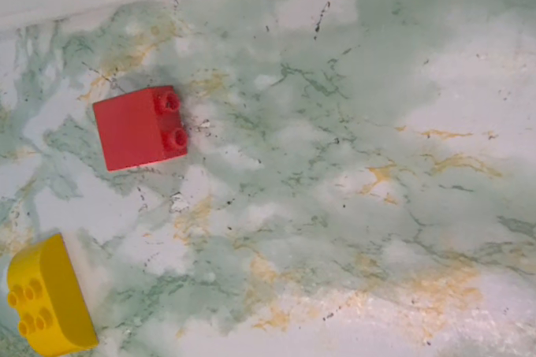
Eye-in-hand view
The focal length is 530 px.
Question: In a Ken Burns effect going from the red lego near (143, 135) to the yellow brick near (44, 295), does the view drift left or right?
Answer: left

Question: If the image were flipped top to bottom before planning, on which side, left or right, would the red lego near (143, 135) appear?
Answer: left

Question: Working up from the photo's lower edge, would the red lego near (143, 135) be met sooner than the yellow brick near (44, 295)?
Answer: no

